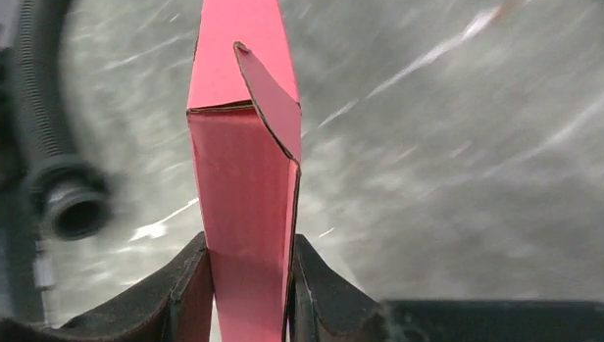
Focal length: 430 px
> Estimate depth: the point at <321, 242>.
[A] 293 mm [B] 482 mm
[A] 293 mm
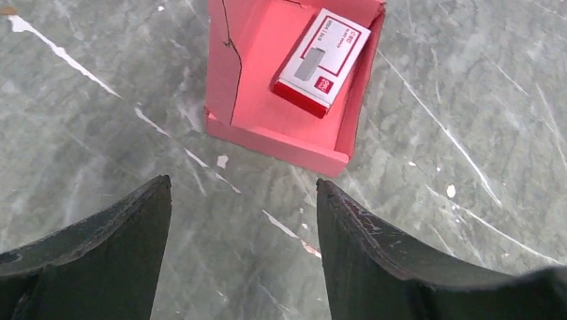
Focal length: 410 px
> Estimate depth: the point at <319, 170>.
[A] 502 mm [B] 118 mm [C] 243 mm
[C] 243 mm
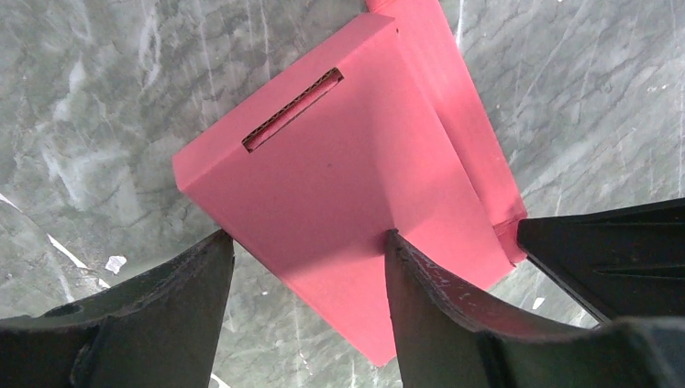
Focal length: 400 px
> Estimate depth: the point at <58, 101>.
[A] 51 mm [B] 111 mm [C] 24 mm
[B] 111 mm
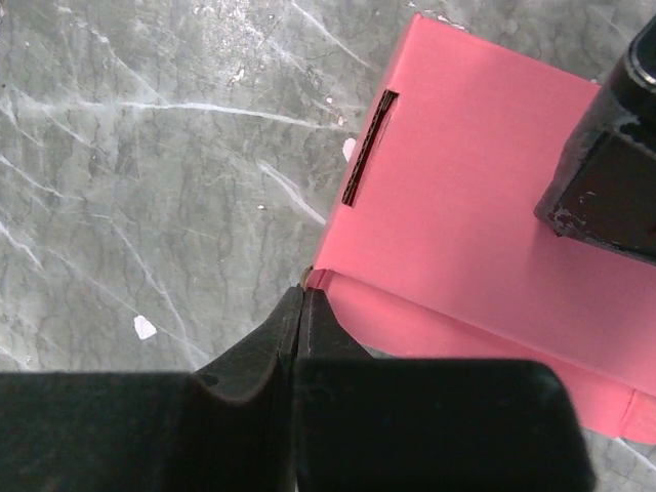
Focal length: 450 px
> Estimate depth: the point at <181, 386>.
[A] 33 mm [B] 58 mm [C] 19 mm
[A] 33 mm
